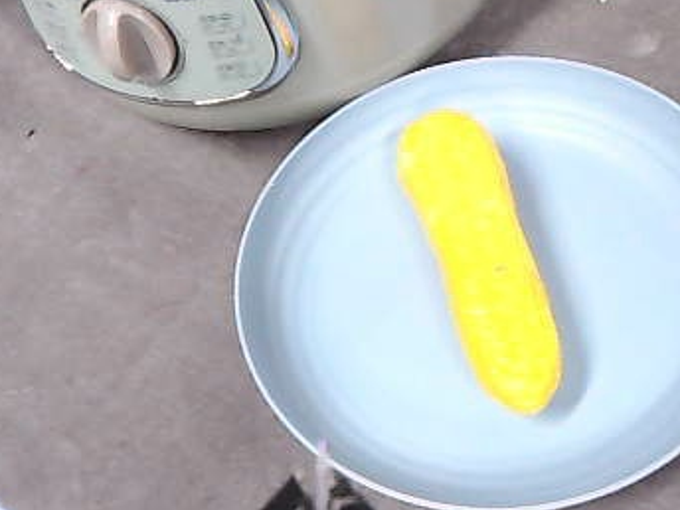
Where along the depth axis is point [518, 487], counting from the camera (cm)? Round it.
Depth: 31 cm.
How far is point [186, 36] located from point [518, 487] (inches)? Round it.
Around 8 in, point to point.
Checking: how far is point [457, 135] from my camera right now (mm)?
Roughly 358 mm from the viewpoint.
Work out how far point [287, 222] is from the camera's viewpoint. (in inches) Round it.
15 in.
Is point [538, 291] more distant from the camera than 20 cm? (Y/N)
Y
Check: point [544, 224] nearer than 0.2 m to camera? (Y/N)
N
